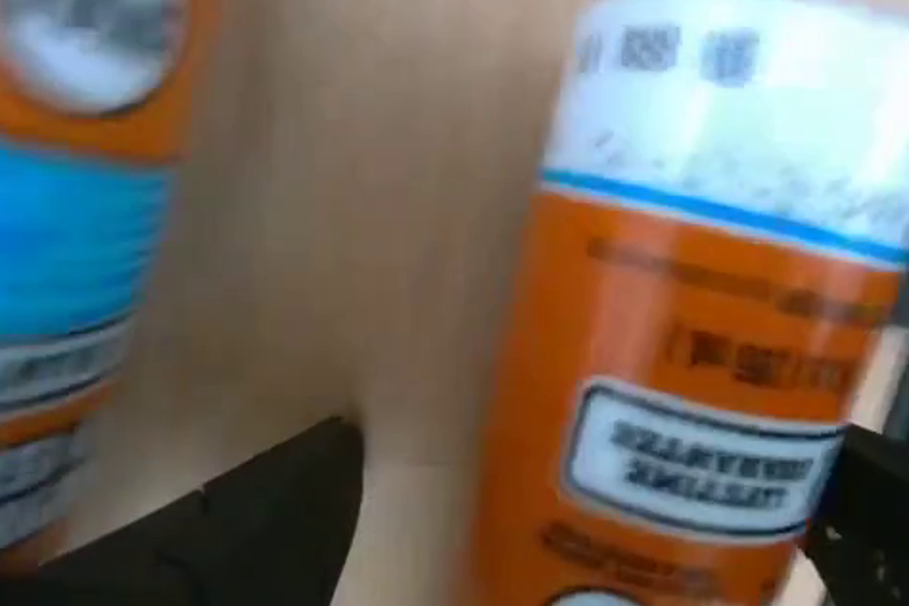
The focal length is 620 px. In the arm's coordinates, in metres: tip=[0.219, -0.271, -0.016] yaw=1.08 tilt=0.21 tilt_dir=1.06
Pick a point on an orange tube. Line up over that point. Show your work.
Orange tube: pixel (691, 407)
Where the gripper would land: (561, 425)
Error right in the picture: about 0.002 m
Error up in the picture: about 0.024 m
Picture right, in the arm's axes = (cos(yaw), sin(yaw)) = (cos(1.08), sin(1.08)) = (0.471, 0.882)
Picture up, in the arm's axes = (-sin(yaw), cos(yaw)) = (-0.882, 0.471)
Move = error right * picture right + error up * picture up = 0.002 * (0.471, 0.882) + 0.024 * (-0.882, 0.471) = (-0.020, 0.013) m
Goal = tip + move = (0.219, -0.271) + (-0.020, 0.013) = (0.199, -0.258) m
Length of the move = sqrt((-0.020)^2 + 0.013^2) = 0.024 m
Already lined up (within 0.02 m)? 0.024 >= 0.02, so no
